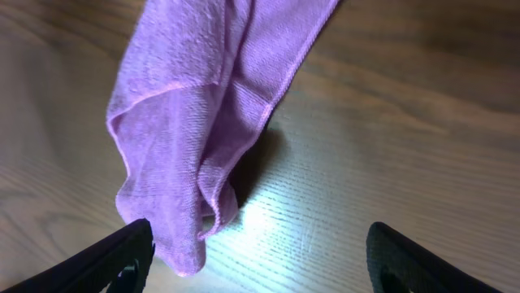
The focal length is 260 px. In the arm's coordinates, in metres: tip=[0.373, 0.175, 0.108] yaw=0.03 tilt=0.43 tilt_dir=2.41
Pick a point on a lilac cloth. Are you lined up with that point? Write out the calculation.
Lilac cloth: pixel (215, 54)
Where the gripper would land: (306, 169)
Offset right in the image ≈ -0.061 m
Offset up in the image ≈ 0.085 m
Image right, in the arm's axes = (cos(yaw), sin(yaw)) = (cos(0.03), sin(0.03)) = (1.000, 0.030)
Image up, in the arm's axes = (-sin(yaw), cos(yaw)) = (-0.030, 1.000)
Move = offset right · image right + offset up · image up = -0.061 · (1.000, 0.030) + 0.085 · (-0.030, 1.000) = (-0.064, 0.083) m
New position = tip + move = (0.373, 0.175) + (-0.064, 0.083) = (0.309, 0.258) m
Length of the move = √((-0.064)² + 0.083²) = 0.105 m
Lined up (within 0.02 m)? 0.105 ≥ 0.02, so no
